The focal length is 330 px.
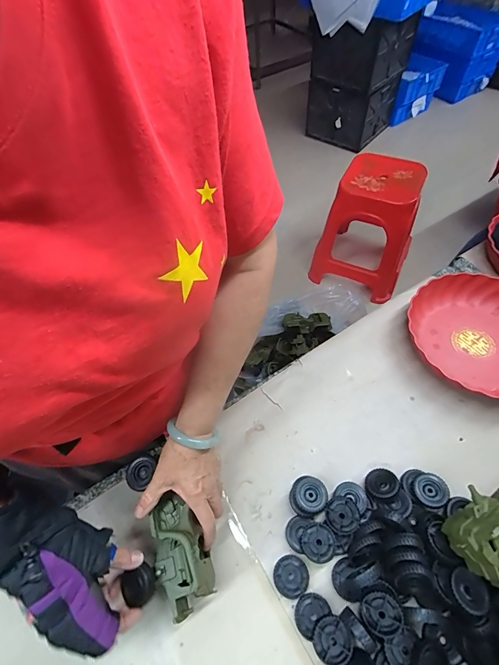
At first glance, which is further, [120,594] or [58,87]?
[120,594]

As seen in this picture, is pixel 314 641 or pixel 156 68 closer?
pixel 156 68

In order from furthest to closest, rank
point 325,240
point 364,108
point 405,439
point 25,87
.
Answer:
point 364,108 → point 325,240 → point 405,439 → point 25,87

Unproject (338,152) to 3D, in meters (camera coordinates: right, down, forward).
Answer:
(0.678, -1.373, 2.485)

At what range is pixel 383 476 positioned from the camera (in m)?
0.46

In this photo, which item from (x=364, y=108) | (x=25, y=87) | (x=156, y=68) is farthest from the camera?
(x=364, y=108)

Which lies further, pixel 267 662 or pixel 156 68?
pixel 267 662

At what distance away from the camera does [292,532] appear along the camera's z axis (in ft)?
1.43

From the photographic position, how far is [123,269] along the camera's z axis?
187mm

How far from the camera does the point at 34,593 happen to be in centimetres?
30.0

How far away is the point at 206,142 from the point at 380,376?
491mm

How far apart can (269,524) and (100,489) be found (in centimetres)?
25.8

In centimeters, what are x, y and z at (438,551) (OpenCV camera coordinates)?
(22.8, 26.5, 39.5)

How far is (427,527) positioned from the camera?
1.356 feet

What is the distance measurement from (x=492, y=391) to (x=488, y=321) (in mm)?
166

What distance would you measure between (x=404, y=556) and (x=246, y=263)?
14.99 inches

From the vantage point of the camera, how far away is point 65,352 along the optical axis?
0.616 feet

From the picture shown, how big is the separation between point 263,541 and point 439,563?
21.8cm

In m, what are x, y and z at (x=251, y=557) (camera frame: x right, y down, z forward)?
(0.003, 0.299, 0.433)

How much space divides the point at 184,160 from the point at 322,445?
1.467ft

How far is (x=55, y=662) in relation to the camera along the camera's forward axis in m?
0.39

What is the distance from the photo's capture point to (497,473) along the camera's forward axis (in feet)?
1.54

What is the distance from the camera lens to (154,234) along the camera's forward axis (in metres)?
0.19
